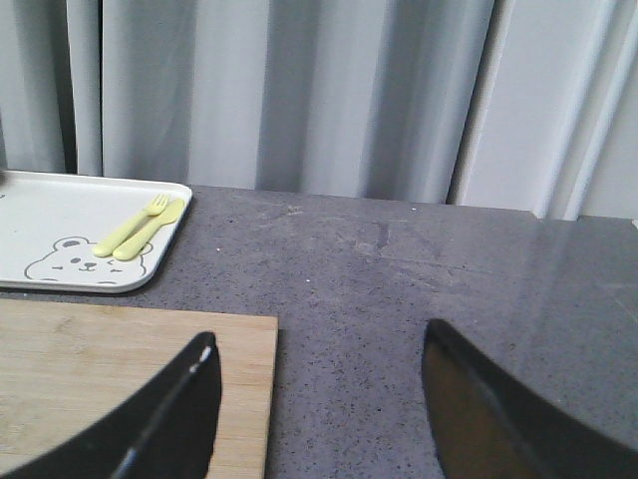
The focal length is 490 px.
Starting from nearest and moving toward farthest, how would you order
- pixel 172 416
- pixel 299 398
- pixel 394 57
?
1. pixel 172 416
2. pixel 299 398
3. pixel 394 57

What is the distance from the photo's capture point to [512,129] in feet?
2.342

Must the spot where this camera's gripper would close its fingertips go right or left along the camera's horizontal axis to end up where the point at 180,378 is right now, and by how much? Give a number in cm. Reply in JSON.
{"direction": "left", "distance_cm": 2.7}

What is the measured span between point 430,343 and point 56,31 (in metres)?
0.750

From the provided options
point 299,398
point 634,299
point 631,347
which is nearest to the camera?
point 299,398

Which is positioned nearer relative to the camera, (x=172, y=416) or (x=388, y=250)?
(x=172, y=416)

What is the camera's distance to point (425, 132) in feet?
2.413

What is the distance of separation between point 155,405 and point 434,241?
0.592 metres

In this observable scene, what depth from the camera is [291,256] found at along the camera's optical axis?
57.5cm

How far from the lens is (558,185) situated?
739 mm

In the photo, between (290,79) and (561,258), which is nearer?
(561,258)

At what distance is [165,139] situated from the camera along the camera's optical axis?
0.752m

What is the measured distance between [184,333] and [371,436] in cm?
16.9

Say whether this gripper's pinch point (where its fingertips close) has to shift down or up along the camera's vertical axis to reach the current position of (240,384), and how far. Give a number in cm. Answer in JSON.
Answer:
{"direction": "down", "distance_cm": 8.4}

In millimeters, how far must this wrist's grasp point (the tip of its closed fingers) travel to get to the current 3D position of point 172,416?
45

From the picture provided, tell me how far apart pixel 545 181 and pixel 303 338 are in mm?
493

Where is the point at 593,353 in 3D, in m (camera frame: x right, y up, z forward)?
(0.261, -0.118, 0.465)

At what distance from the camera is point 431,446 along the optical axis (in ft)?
1.153

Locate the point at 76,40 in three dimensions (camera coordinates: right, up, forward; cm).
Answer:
(-31.6, 24.8, 65.5)

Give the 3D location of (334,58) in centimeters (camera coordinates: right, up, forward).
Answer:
(2.6, 23.7, 68.9)

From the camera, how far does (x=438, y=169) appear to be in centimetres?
75.7

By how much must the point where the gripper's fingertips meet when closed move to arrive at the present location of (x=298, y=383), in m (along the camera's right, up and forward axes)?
(-0.017, -0.092, 0.275)

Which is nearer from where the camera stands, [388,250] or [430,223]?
[388,250]

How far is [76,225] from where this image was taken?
58.4 cm

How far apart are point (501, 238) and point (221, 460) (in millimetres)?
500

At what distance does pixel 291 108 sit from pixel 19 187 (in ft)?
1.260

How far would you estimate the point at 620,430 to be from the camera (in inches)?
15.04
